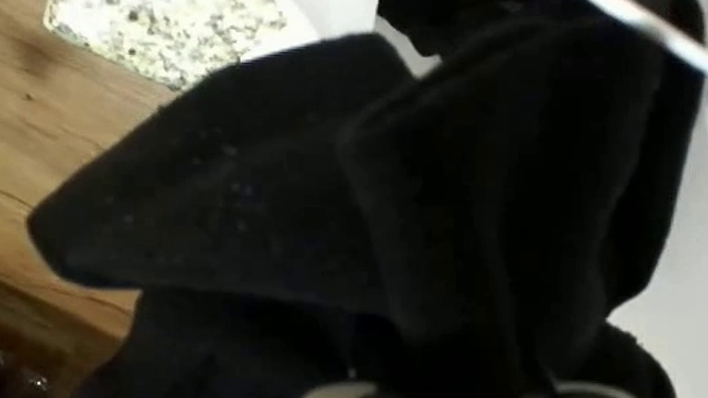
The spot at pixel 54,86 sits 157.8 cm from the camera.
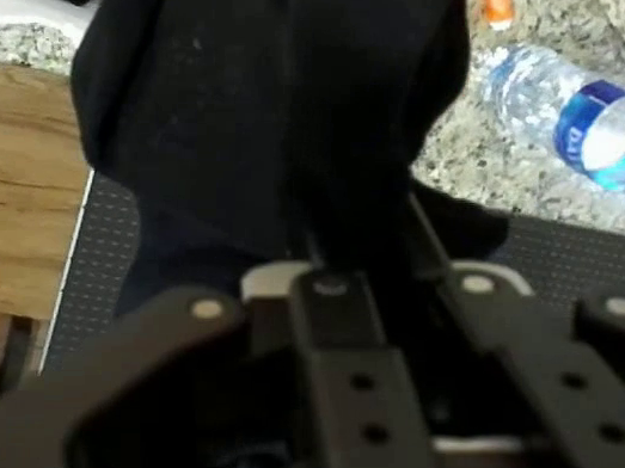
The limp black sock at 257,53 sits 14.7 cm from the camera.
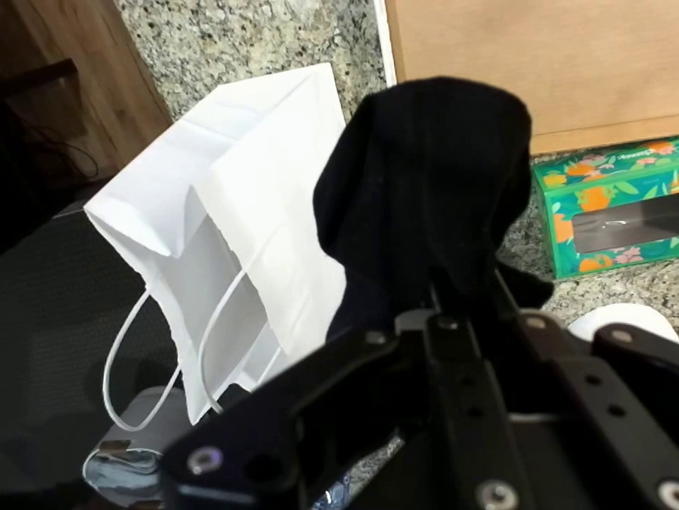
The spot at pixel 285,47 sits 62.6 cm from the camera.
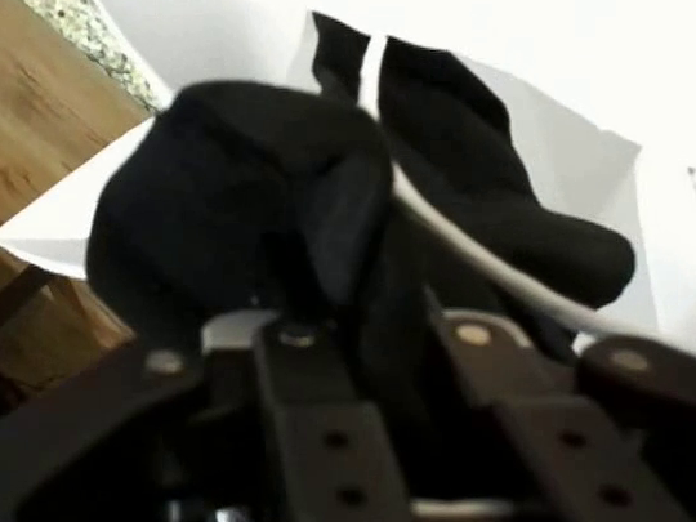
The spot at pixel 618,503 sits 9.6 cm from the camera.
